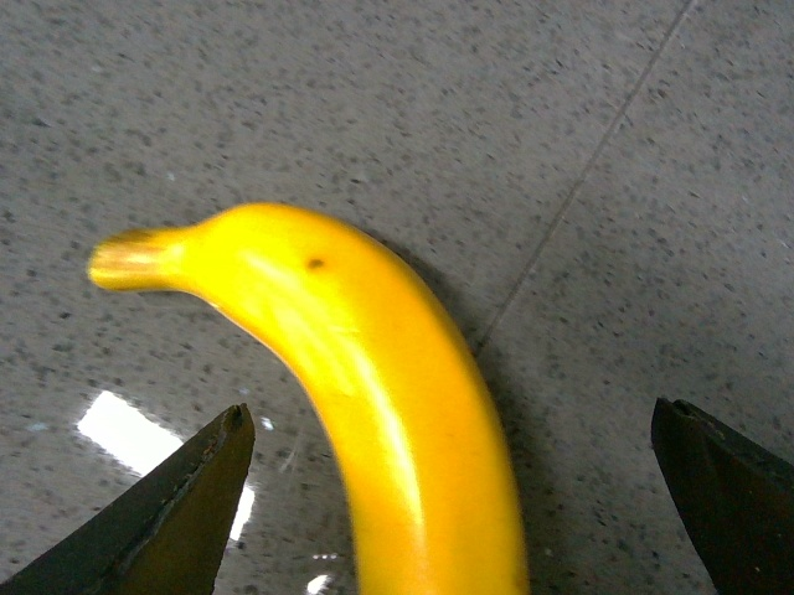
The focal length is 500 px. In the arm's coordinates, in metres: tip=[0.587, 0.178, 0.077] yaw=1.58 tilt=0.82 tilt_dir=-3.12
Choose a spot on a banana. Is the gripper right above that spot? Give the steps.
Banana: at (374, 397)
Where the gripper would land: (435, 415)
Offset right in the picture ≈ -0.013 m
Offset up in the picture ≈ 0.003 m
Picture right, in the arm's axes = (cos(yaw), sin(yaw)) = (cos(1.58), sin(1.58)) = (-0.009, 1.000)
Picture up, in the arm's axes = (-sin(yaw), cos(yaw)) = (-1.000, -0.009)
Move = offset right × picture right + offset up × picture up = -0.013 × (-0.009, 1.000) + 0.003 × (-1.000, -0.009) = (-0.003, -0.013) m
Goal = tip + move = (0.587, 0.178) + (-0.003, -0.013) = (0.584, 0.165) m
Distance to move = √((-0.003)² + (-0.013)²) = 0.013 m
Lined up (within 0.02 m)? 0.013 < 0.02, so yes
